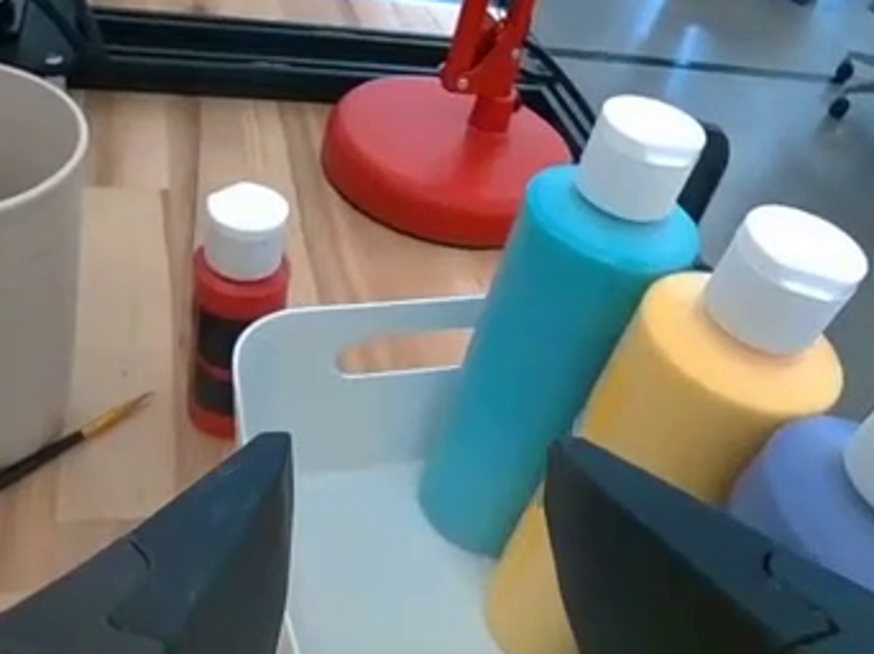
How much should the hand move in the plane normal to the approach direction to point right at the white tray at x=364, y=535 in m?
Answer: In the plane perpendicular to the gripper's axis, the tool must move to align with the white tray at x=364, y=535 by 0.008 metres left and 0.110 metres down.
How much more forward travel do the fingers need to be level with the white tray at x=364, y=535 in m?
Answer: The approach depth from the fingertips to the white tray at x=364, y=535 is about 0.164 metres.
